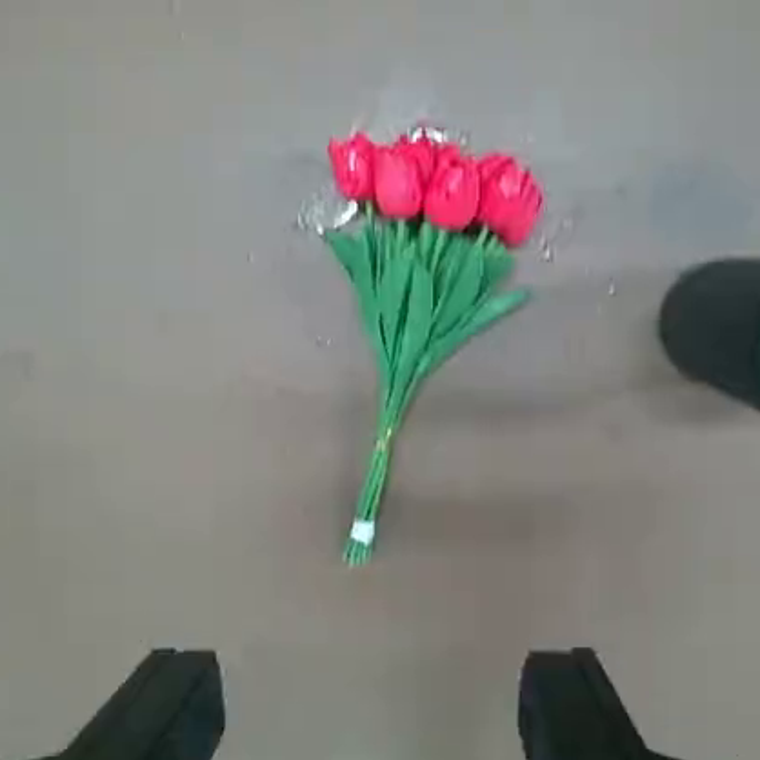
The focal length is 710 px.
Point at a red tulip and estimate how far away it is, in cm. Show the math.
Location: (350, 155)
Edge pixels: (352, 137), (352, 199)
Apparent size = 199 - 137 = 62 px
Real size: about 4.3 cm
Depth = focal length * real size / apparent size = 710 * 4.3 / 62 = 49.2 cm
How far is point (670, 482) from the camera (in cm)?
57.9
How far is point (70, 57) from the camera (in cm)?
52.2
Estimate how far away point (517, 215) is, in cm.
50.4
